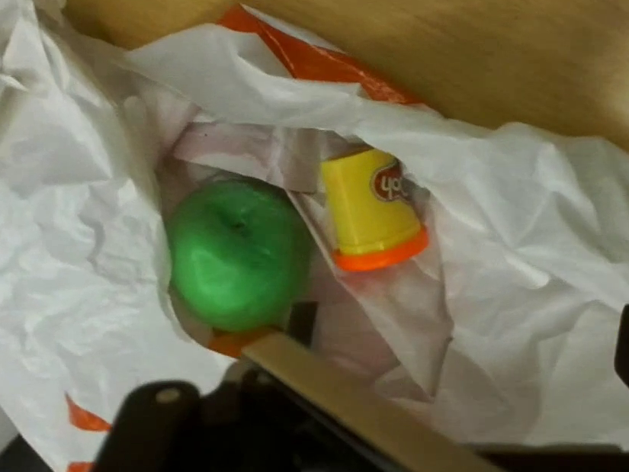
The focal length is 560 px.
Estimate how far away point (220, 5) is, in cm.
28.9
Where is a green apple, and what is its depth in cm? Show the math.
Pixel: (237, 252)
Opposite edges: (235, 174), (247, 335)
Size in pixels = sqrt((247 - 235)^2 + (335 - 174)^2) = 161 px
True size: about 8.7 cm
Distance from the camera = focal length * true size / size in pixels = 560 * 8.7 / 161 = 30.3 cm
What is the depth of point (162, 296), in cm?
26.5
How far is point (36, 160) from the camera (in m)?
0.25
